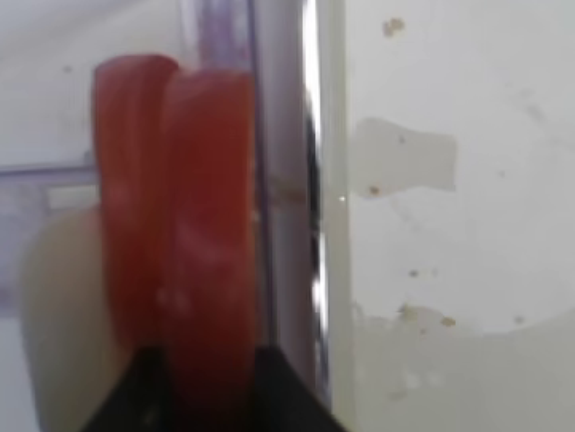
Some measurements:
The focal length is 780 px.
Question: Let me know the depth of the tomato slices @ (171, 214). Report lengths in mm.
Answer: roughly 103 mm

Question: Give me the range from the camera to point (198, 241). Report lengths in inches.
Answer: roughly 4.0 in

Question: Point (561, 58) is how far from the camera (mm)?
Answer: roughly 166 mm

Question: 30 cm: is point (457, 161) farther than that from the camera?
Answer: no

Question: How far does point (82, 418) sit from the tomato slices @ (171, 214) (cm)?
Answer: roughly 3.9 cm

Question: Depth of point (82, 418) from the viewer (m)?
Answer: roughly 0.119 m

